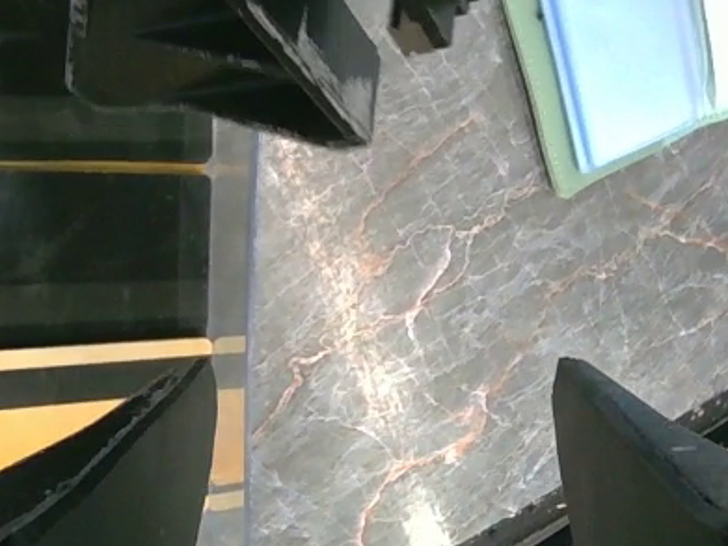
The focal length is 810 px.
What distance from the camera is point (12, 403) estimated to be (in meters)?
0.249

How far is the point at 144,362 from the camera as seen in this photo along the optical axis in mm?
264

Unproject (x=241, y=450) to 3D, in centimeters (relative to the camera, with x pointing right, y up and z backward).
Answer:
(-4.5, -6.5, -29.9)

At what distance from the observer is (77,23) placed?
0.164 m

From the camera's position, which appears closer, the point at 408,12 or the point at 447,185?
the point at 408,12

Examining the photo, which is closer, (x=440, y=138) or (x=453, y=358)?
(x=440, y=138)

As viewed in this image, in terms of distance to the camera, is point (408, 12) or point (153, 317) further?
point (153, 317)

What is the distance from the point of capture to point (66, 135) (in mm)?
244

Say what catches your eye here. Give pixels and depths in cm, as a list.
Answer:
- credit cards (58,276): 25.1 cm

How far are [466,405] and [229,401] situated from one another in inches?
3.94

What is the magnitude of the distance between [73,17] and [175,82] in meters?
0.024

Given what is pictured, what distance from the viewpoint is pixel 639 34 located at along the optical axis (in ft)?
1.028

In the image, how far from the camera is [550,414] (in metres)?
0.352

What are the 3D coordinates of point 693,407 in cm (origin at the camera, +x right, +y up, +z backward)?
(16.1, -6.6, -38.7)

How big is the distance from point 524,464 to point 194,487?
0.812ft

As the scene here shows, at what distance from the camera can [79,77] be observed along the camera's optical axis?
0.594 ft

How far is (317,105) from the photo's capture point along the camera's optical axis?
14.7 centimetres

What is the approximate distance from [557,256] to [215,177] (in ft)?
0.483
